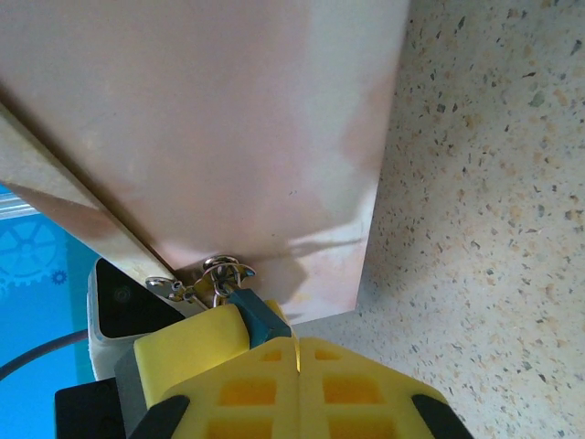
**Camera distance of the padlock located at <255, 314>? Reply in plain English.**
It's 10.2 cm away.

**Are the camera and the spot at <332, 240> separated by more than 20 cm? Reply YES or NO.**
NO

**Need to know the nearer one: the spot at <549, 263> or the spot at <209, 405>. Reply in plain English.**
The spot at <209, 405> is in front.

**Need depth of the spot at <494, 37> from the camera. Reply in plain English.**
10.4 cm or so.

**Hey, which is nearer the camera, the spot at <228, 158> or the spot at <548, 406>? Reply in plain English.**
The spot at <228, 158>, I think.

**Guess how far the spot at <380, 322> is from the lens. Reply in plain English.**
Roughly 22.7 cm.

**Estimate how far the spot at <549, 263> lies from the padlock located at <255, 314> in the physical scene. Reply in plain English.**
8.5 cm

